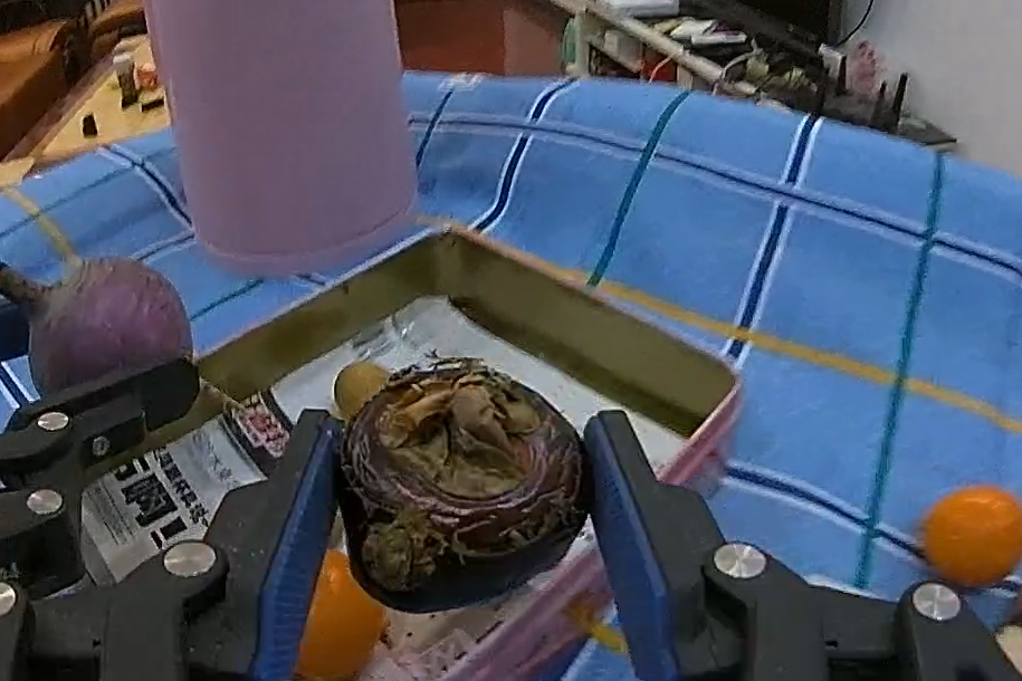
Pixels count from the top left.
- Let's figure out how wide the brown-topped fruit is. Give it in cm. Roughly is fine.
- Approximately 4 centimetres.
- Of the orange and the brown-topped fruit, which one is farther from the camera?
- The orange.
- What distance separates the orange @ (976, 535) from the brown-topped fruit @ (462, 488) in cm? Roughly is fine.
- Approximately 19 centimetres.
